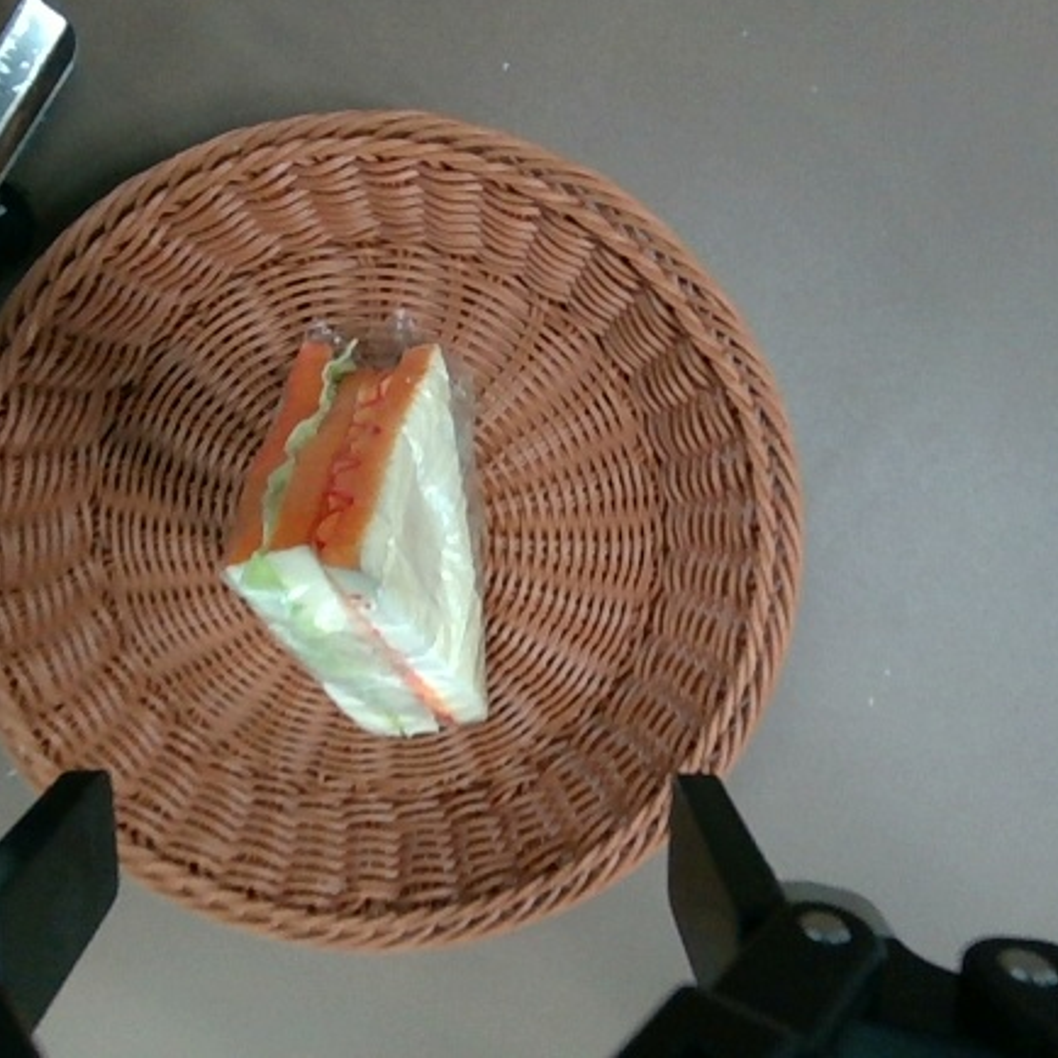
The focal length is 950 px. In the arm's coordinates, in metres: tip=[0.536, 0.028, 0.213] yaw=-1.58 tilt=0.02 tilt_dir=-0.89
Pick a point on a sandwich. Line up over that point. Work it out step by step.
Sandwich: pixel (369, 544)
Spot straight below the gripper: (417, 615)
Error right in the image ≈ -0.010 m
Error up in the image ≈ 0.026 m
Image right, in the arm's axes = (cos(yaw), sin(yaw)) = (cos(-1.58), sin(-1.58)) = (-0.009, -1.000)
Image up, in the arm's axes = (-sin(yaw), cos(yaw)) = (1.000, -0.009)
Move = error right × image right + error up × image up = -0.010 × (-0.009, -1.000) + 0.026 × (1.000, -0.009) = (0.026, 0.010) m
Target = tip + move = (0.536, 0.028) + (0.026, 0.010) = (0.562, 0.038) m
Length of the move = √(0.026² + 0.010²) = 0.028 m
Lined up before moving (within 0.02 m)? 0.028 ≥ 0.02, so no
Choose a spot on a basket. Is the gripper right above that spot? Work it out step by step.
Basket: pixel (608, 376)
Spot straight below the gripper: (417, 615)
Error right in the image ≈ 0.069 m
Error up in the image ≈ 0.064 m
Image right, in the arm's axes = (cos(yaw), sin(yaw)) = (cos(-1.58), sin(-1.58)) = (-0.009, -1.000)
Image up, in the arm's axes = (-sin(yaw), cos(yaw)) = (1.000, -0.009)
Move = error right × image right + error up × image up = 0.069 × (-0.009, -1.000) + 0.064 × (1.000, -0.009) = (0.063, -0.070) m
Target = tip + move = (0.536, 0.028) + (0.063, -0.070) = (0.599, -0.042) m
Length of the move = √(0.063² + (-0.070)²) = 0.094 m
Lined up (within 0.02 m)? 0.094 ≥ 0.02, so no
